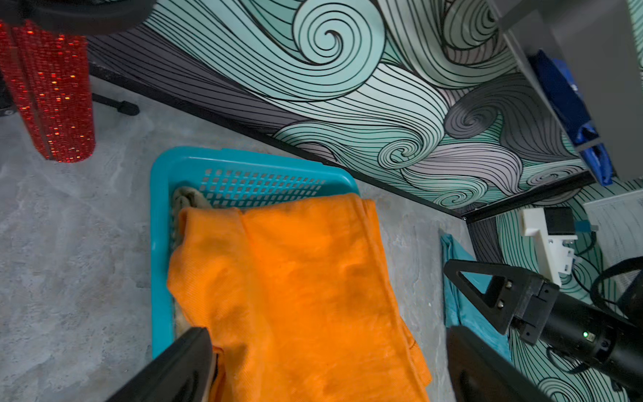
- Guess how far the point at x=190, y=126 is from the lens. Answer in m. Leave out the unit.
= 0.382
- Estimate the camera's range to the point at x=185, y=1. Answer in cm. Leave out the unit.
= 29.3
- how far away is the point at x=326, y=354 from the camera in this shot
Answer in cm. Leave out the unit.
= 27.4
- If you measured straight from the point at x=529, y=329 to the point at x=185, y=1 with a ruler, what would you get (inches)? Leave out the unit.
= 20.2
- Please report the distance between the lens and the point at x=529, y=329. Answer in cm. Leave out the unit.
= 24.6
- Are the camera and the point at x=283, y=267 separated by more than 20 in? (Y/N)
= N.
